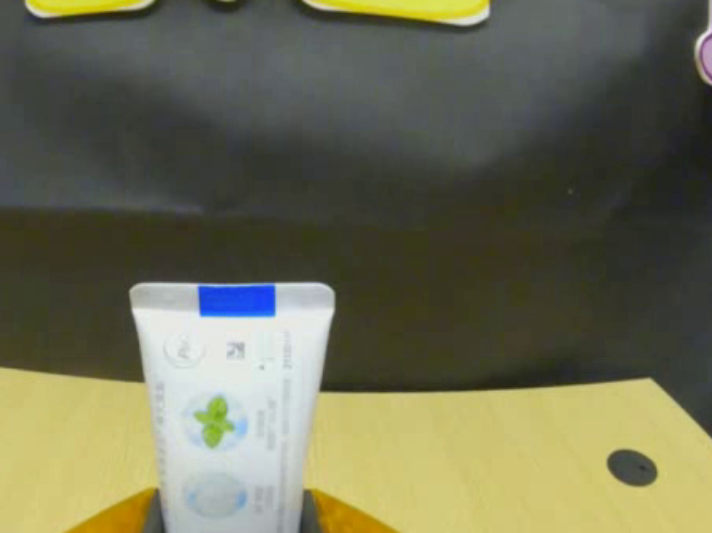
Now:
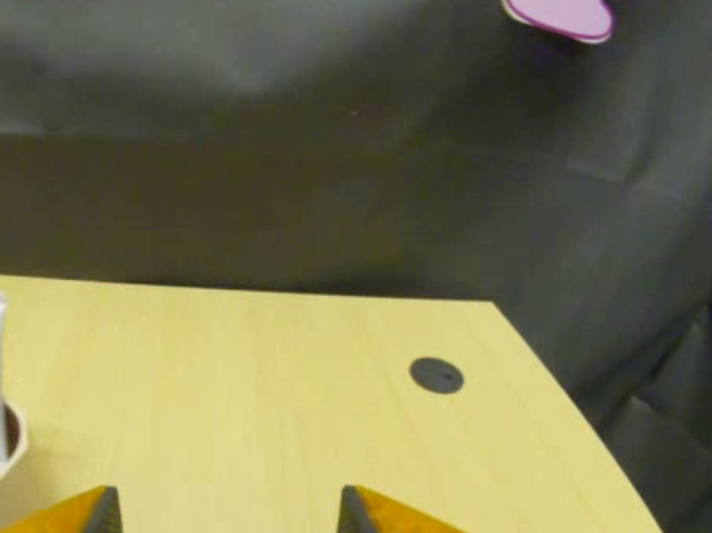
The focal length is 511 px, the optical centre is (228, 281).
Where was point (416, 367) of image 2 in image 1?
[613, 461]
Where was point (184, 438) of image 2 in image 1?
out of view
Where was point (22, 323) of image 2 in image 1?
hidden
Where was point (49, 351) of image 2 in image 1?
hidden
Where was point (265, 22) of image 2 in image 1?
[479, 80]
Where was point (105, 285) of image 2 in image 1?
hidden
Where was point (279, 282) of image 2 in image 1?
[462, 377]
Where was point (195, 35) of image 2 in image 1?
[399, 90]
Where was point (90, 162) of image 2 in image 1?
[264, 245]
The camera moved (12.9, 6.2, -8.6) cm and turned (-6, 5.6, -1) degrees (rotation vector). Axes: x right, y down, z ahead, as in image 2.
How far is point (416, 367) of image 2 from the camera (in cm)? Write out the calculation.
Same point in image 1: (613, 461)
Lens distortion: too large to triangulate
Estimated depth ~ 47.9 cm
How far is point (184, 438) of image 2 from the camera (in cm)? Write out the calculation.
Same point in image 1: out of view, so can't triangulate
Estimated depth ~ 36.9 cm
